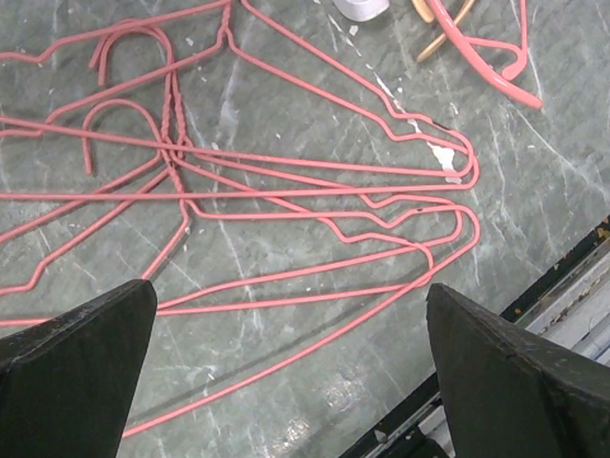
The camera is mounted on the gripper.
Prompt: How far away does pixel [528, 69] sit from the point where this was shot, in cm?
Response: The camera is 41.4 centimeters from pixel [528, 69].

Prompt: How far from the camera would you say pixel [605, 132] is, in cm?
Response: 42.1 centimeters, roughly.

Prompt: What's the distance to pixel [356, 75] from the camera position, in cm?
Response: It's about 39.3 centimeters away.

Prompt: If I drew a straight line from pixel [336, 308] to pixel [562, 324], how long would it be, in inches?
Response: That's roughly 7.6 inches.

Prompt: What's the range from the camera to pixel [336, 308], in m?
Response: Depth: 0.388 meters.

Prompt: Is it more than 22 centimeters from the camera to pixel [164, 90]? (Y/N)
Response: Y.

